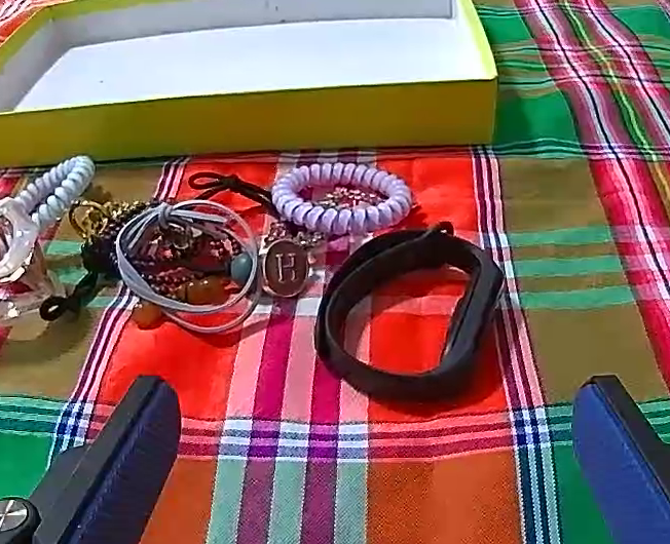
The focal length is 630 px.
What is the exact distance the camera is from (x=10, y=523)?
2.86 inches

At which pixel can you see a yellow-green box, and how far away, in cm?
[220,123], 27.3 cm

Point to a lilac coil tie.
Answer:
(338, 197)

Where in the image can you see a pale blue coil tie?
(62, 186)

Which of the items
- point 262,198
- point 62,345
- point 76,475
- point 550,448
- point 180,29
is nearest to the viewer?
point 76,475

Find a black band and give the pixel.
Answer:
(412, 315)

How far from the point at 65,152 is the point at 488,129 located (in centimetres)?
20.2

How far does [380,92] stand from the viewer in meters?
0.261

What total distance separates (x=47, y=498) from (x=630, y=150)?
0.895ft

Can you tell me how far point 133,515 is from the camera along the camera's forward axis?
9.0 cm

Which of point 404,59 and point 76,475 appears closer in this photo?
point 76,475

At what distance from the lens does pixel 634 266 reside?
0.219 metres

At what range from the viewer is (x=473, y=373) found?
0.193m

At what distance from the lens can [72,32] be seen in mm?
387

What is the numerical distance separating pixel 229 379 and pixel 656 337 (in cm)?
14.2

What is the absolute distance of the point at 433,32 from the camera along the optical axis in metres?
0.358

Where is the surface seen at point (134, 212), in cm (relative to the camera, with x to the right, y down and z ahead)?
(-8.2, -2.3, 24.8)

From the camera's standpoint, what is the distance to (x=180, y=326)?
0.210 m

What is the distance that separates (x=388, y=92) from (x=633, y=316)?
0.137 meters

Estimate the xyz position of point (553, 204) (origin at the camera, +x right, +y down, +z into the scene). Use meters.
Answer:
(0.089, -0.027, 0.247)

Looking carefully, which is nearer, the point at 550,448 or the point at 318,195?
the point at 550,448
